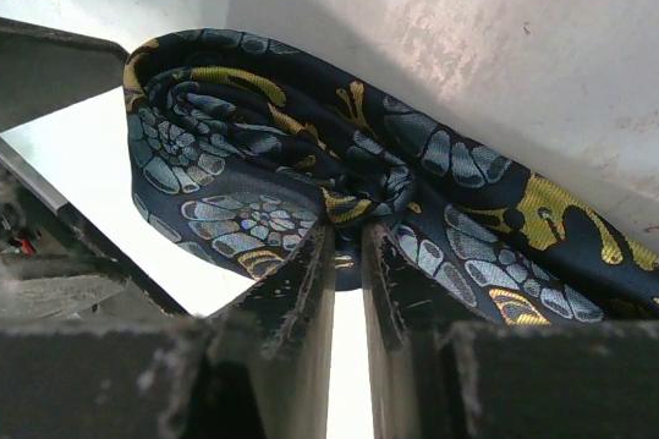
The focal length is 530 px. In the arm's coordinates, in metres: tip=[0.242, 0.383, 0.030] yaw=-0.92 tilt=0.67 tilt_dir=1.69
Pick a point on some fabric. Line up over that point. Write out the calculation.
Fabric: pixel (274, 144)
Where the gripper would land: (346, 226)
Error right in the picture ~ -0.019 m
Error up in the picture ~ 0.023 m
Picture right, in the arm's axes = (cos(yaw), sin(yaw)) = (cos(-0.92), sin(-0.92)) = (0.606, -0.796)
Picture up, in the arm's axes = (-sin(yaw), cos(yaw)) = (0.796, 0.606)
Move = error right * picture right + error up * picture up = -0.019 * (0.606, -0.796) + 0.023 * (0.796, 0.606) = (0.007, 0.029) m
Target = tip + move = (0.242, 0.383) + (0.007, 0.029) = (0.249, 0.412) m
Distance to move = sqrt(0.007**2 + 0.029**2) = 0.030 m
Lined up already (within 0.02 m)? 0.030 >= 0.02, so no
